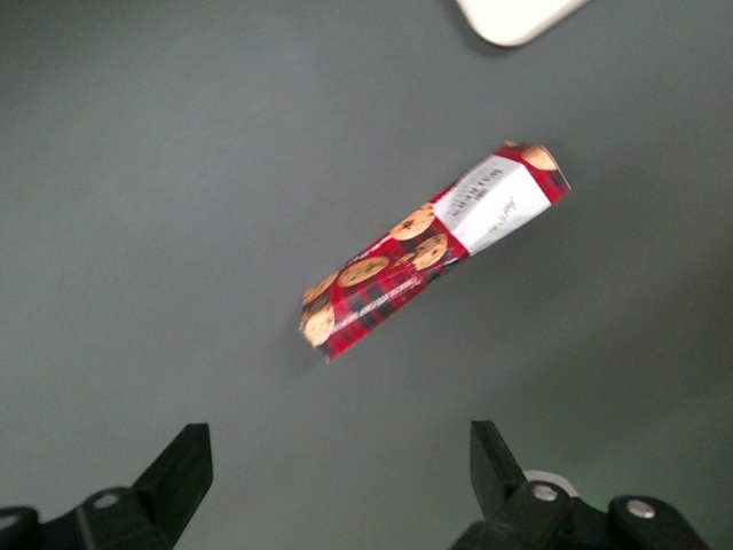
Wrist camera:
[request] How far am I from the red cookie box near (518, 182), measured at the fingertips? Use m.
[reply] 0.235 m
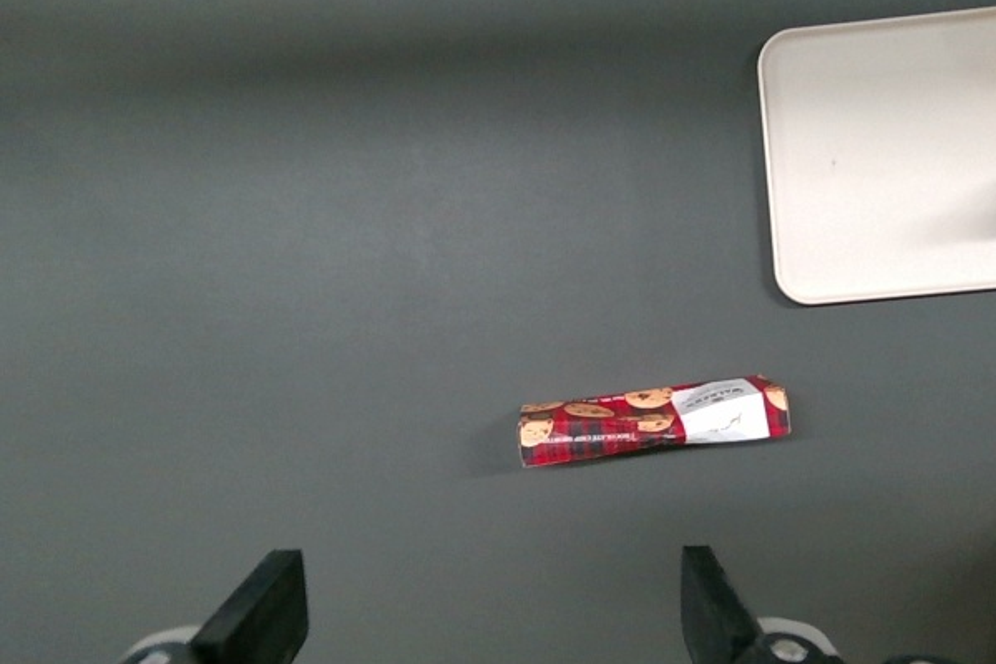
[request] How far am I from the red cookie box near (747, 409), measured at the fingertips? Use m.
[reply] 0.428 m
